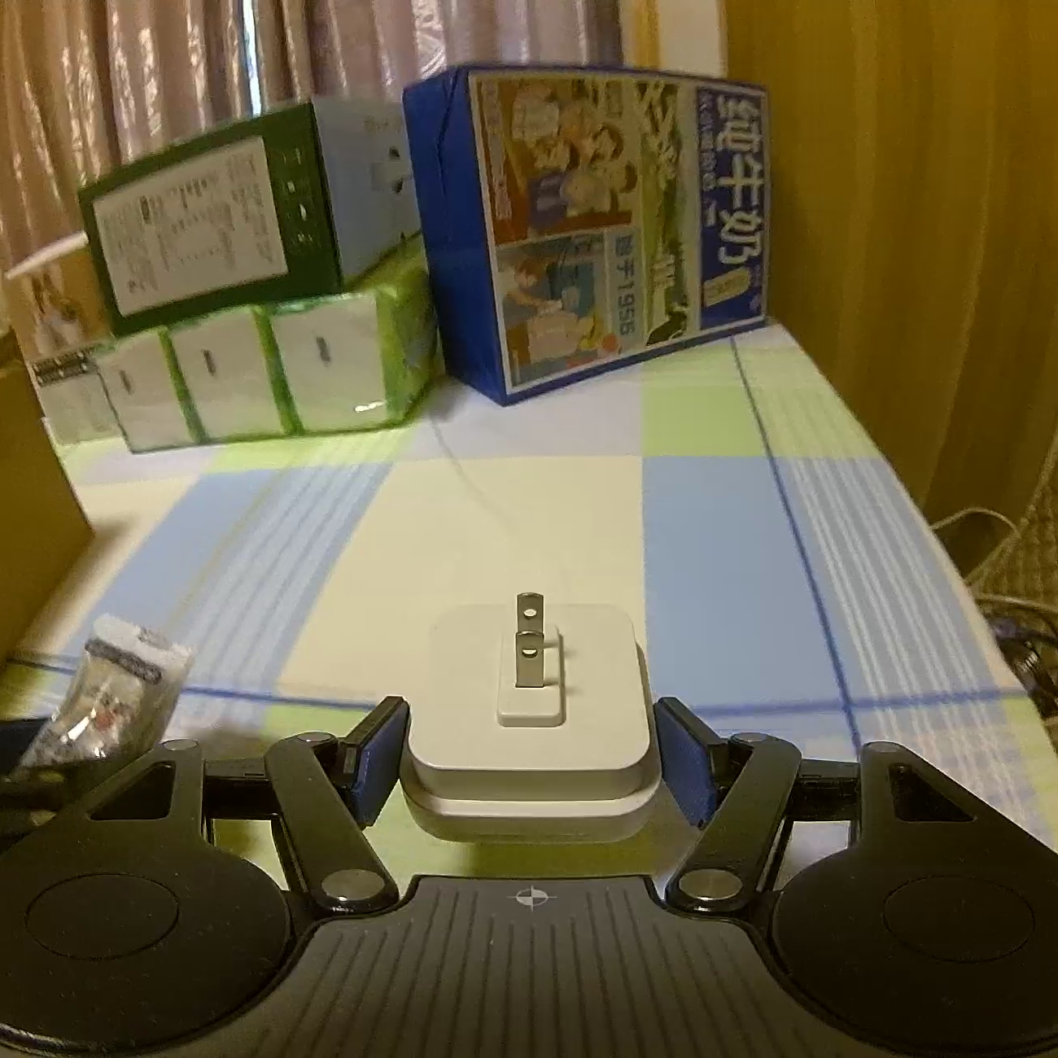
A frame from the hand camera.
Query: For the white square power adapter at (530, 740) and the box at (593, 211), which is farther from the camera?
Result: the box
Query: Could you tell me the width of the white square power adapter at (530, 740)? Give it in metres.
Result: 0.049 m
